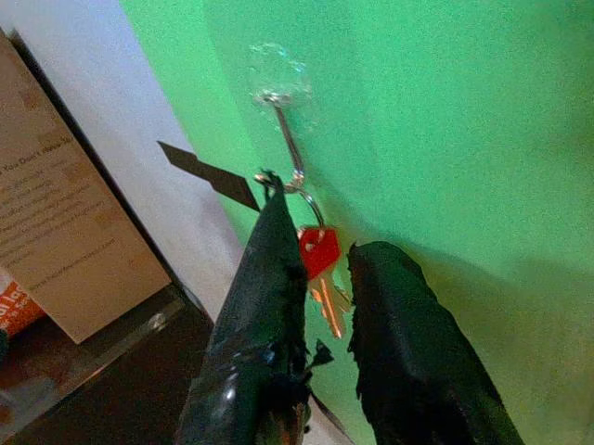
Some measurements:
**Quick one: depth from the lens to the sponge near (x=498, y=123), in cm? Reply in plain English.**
This photo doesn't show any sponge.

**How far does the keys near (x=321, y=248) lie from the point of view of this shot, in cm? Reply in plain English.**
The keys near (x=321, y=248) have a depth from the camera of 11.9 cm.

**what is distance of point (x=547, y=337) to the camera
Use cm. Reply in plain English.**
From where the picture was taken, point (x=547, y=337) is about 8.2 cm away.

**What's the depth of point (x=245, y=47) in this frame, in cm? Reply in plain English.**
The distance between the camera and point (x=245, y=47) comes out to 10.3 cm.

